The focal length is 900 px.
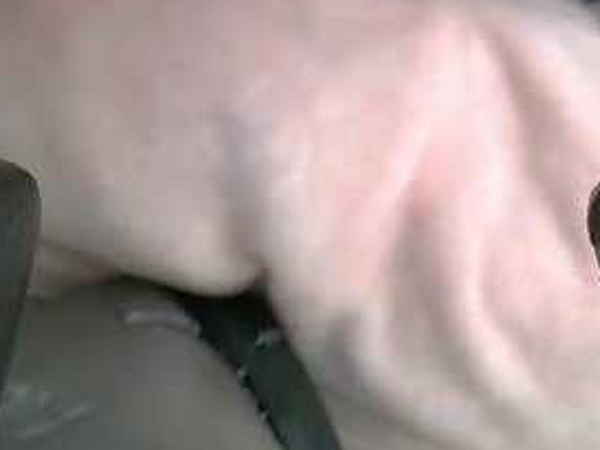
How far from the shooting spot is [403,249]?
7.18 inches

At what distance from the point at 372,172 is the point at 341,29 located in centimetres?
2.9

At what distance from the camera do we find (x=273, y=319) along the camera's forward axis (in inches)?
7.59

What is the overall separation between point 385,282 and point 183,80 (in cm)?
5.9

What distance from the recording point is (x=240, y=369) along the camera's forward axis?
0.189 metres

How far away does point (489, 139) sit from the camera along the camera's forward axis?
185 mm

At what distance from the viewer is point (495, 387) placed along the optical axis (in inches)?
7.90

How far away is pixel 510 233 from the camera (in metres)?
0.188

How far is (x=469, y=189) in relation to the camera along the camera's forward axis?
7.26 inches

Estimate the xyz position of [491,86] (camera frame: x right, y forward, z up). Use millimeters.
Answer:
(40, 187, 29)

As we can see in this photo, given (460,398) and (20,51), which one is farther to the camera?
(460,398)

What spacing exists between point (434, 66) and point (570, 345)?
6.8 centimetres

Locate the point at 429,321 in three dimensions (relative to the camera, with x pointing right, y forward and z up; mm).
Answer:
(26, 189, -20)

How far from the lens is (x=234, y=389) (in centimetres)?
18.4

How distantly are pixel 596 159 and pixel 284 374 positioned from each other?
8.0 centimetres

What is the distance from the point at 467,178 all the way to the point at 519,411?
0.189 ft

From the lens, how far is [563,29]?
0.648ft

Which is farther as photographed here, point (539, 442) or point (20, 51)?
point (539, 442)

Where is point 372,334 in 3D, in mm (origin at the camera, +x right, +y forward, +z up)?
(14, 188, -22)
